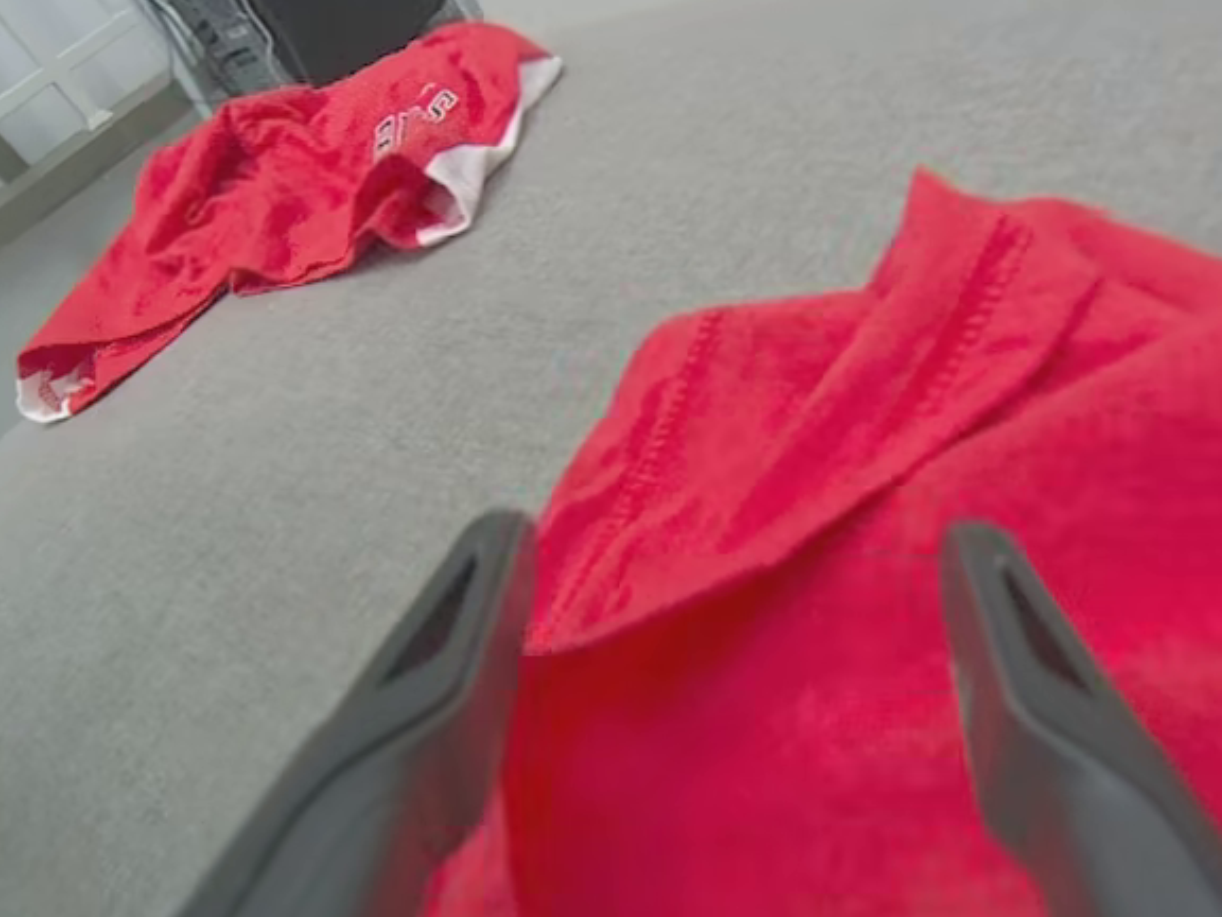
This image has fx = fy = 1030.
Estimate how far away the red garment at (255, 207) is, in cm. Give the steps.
Real span ≈ 24.6 cm
Edges: (68, 295), (558, 67)
Apparent span = √((558 - 68)² + (295 - 67)²) = 540 px
Distance = focal length · real span / apparent span = 1030 · 24.6 / 540 = 46.9 cm
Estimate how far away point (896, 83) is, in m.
0.309
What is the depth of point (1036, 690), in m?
0.083
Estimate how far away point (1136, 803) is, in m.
0.073
